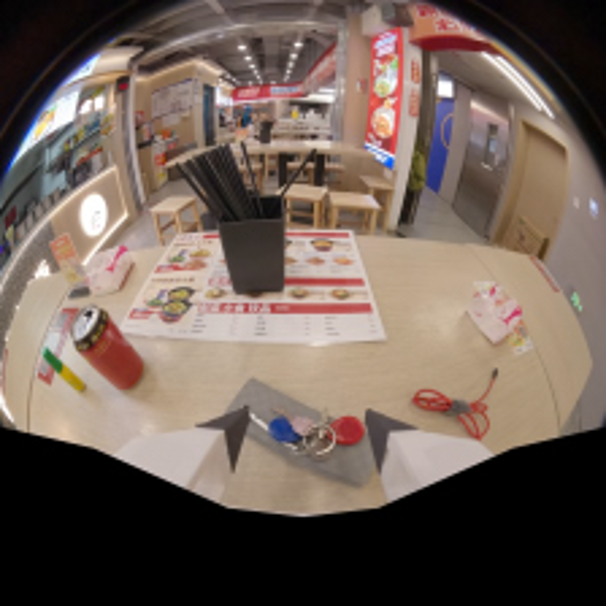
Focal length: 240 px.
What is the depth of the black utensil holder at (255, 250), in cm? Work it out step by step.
Actual size ≈ 8.3 cm
Opposite edges: (224, 247), (286, 242)
Size in the image = √((286 - 224)² + (247 - 242)²) = 62 px
Depth = focal length · actual size / size in the image = 240 · 8.3 / 62 = 32.1 cm
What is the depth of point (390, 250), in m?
0.47
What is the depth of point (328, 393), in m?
0.26
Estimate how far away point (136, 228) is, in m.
2.14
